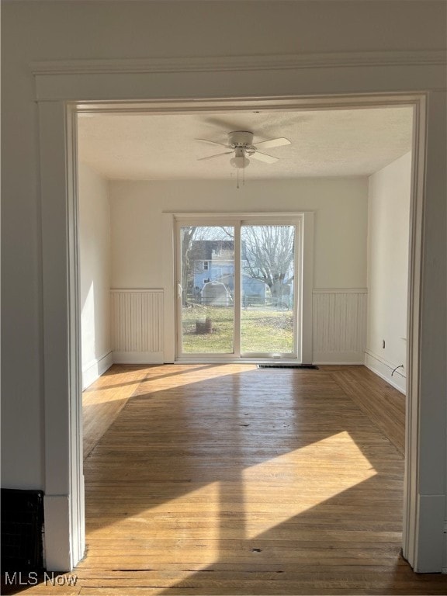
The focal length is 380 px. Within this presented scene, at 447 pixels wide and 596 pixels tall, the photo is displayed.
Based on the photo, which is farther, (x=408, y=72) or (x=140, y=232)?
(x=140, y=232)

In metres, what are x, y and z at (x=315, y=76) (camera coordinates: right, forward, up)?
(0.38, 1.59, 0.93)

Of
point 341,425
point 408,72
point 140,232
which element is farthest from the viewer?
point 140,232

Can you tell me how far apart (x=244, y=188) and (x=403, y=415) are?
341cm

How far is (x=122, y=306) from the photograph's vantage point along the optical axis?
535 cm

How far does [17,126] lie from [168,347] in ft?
13.2

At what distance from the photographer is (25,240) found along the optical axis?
1.65 m

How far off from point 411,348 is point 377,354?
3.48m

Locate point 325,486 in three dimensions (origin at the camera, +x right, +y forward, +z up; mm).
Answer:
(627, 2338, -1162)

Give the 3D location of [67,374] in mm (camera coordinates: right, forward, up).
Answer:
(-686, 1667, -335)

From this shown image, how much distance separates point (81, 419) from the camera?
1.77m

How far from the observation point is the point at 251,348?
18.1 ft

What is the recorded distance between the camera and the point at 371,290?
5.17 m

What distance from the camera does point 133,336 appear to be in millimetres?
5391

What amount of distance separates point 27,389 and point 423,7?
232 centimetres

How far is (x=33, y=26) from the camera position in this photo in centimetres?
159

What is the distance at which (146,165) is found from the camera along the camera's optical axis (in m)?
4.46

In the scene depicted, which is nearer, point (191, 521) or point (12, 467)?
point (12, 467)

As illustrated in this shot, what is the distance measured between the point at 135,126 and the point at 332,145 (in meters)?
1.90

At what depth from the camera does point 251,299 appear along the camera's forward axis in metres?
5.45

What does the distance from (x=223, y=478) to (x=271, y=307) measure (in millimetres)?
3290

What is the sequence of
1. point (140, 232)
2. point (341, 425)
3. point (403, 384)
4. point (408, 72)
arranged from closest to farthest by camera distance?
point (408, 72)
point (341, 425)
point (403, 384)
point (140, 232)
